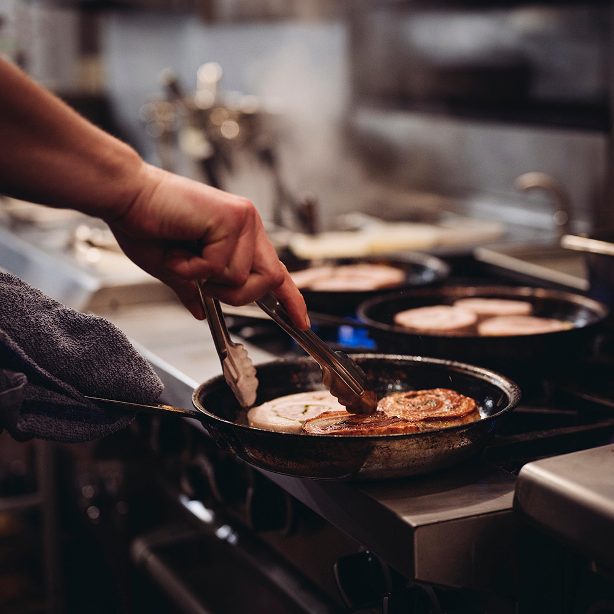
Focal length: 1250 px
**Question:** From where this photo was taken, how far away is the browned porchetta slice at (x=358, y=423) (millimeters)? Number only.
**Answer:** 1009

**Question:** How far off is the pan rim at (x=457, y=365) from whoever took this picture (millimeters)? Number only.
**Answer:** 1117

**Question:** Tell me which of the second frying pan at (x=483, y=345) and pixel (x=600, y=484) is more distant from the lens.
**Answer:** second frying pan at (x=483, y=345)

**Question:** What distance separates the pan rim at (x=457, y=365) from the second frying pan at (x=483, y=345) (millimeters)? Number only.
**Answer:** 85

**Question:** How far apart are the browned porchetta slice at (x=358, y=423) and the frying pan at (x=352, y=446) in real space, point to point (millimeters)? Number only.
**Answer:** 70

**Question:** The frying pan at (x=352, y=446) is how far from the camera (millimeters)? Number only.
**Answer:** 940

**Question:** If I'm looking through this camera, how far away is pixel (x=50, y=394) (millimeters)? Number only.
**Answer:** 1011

